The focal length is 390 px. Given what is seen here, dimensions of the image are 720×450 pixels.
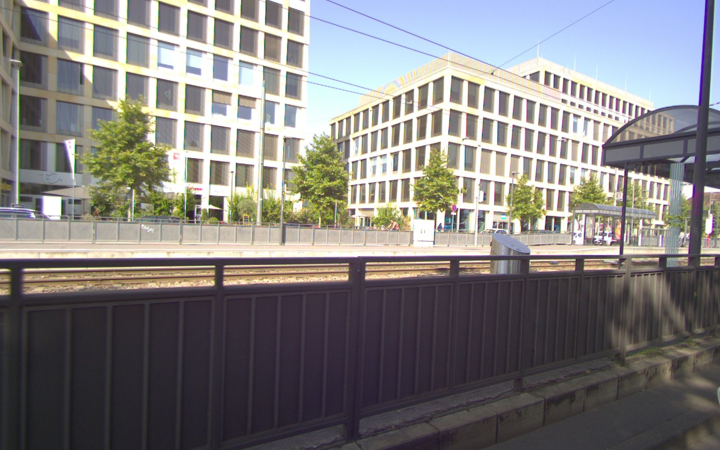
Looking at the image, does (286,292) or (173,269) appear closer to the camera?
(286,292)

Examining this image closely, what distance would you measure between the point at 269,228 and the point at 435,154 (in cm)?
2390

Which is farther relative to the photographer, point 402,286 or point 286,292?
point 402,286

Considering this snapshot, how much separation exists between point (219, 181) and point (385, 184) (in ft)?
74.4

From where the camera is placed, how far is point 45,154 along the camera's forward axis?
35786 millimetres

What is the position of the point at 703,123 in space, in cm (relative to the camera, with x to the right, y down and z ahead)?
(470, -133, 544)

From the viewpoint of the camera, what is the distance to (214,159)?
143 feet

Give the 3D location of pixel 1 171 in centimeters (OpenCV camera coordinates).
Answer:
(-2852, -410, 3107)

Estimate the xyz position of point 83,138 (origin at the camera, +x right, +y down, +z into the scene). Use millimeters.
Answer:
(-26175, -7806, 37058)

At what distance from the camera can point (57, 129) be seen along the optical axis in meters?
36.3

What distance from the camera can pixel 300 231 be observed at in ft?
59.3

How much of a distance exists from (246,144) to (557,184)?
4425cm

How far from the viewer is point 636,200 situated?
5585cm

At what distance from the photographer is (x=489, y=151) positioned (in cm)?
5062

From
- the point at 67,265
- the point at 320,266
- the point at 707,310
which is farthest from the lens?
the point at 320,266

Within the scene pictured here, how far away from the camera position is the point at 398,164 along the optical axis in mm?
53237

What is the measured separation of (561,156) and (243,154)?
45.2 m

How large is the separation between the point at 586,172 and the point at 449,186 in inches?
979

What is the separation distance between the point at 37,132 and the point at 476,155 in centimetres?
4580

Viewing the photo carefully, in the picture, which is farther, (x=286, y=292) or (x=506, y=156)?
(x=506, y=156)

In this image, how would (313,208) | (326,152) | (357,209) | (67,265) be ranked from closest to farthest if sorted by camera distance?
1. (67,265)
2. (326,152)
3. (313,208)
4. (357,209)

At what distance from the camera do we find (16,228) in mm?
12879

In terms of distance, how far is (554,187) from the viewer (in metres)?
57.8
